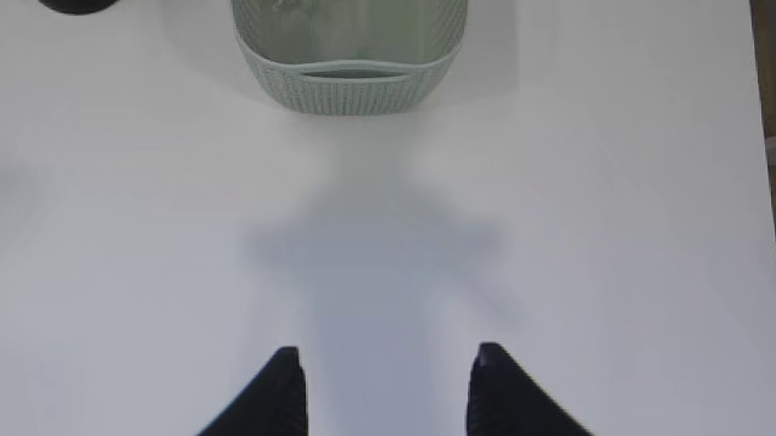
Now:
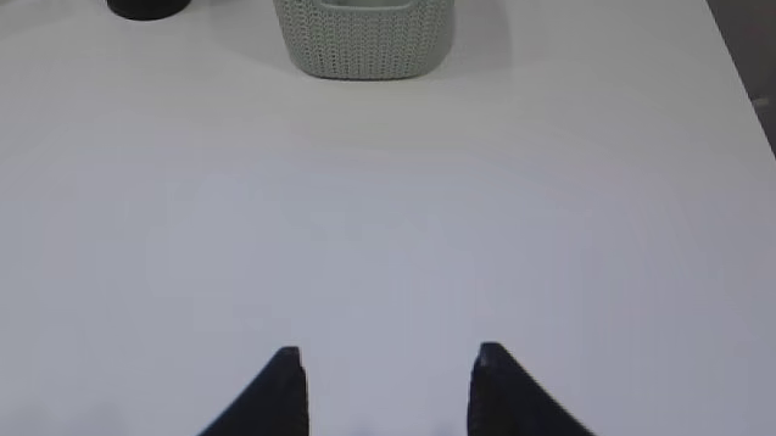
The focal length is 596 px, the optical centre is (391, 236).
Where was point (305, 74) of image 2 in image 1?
[279, 106]
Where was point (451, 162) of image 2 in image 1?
[444, 233]
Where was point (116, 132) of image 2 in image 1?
[77, 203]
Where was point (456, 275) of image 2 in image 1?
[446, 380]
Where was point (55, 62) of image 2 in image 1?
out of view
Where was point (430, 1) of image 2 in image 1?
[429, 71]
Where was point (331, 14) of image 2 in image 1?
[313, 83]
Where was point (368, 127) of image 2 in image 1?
[356, 186]
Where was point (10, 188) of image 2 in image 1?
out of view
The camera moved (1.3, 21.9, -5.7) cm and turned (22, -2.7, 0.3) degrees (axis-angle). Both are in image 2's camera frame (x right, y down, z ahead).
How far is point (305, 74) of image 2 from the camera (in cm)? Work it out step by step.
Match in image 1: (279, 106)
Lens distortion: small
Without the rotation = (279, 106) rotated by (-22, 2.7, -0.3) degrees = (309, 338)
Parallax in y = 338 - 74 = 264 px
Pixels from centre = 338 - 236 = 102 px
Depth = (focal length × move down - pixels from centre × move ahead) / parallax = (596 × 21.9 - 102 × (-5.7)) / 264 = (13052.4 - (-581.4)) / 264 = 13633.8 / 264 = 51.6 cm
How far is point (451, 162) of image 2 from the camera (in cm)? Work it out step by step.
Match in image 1: (444, 233)
Lens distortion: small
Without the rotation = (444, 233) rotated by (-22, 2.7, -0.3) degrees = (479, 474)
Parallax in y = 474 - 162 = 312 px
Pixels from centre = 474 - 236 = 238 px
Depth = (focal length × move down - pixels from centre × move ahead) / parallax = (596 × 21.9 - 238 × (-5.7)) / 312 = (13052.4 - (-1356.6)) / 312 = 14409 / 312 = 46.2 cm
